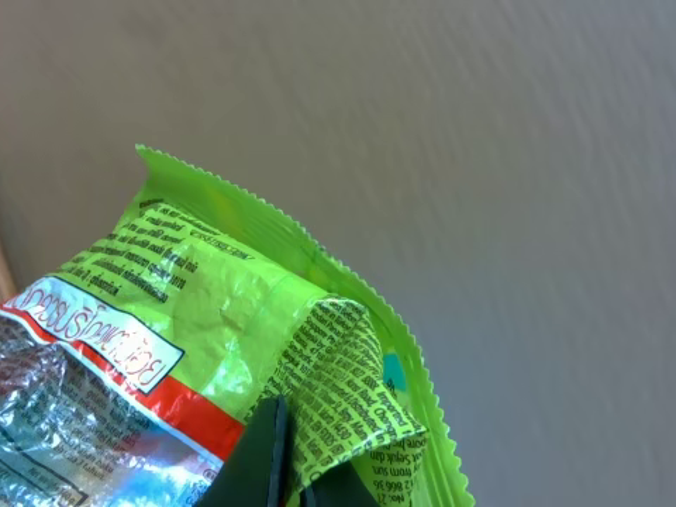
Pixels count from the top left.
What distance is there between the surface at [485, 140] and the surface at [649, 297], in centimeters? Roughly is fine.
7
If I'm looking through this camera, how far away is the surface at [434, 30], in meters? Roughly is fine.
0.16
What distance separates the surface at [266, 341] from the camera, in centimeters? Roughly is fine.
10
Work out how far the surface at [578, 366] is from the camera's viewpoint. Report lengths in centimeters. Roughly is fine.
15
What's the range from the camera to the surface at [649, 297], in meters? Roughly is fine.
0.15
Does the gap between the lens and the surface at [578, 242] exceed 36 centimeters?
no
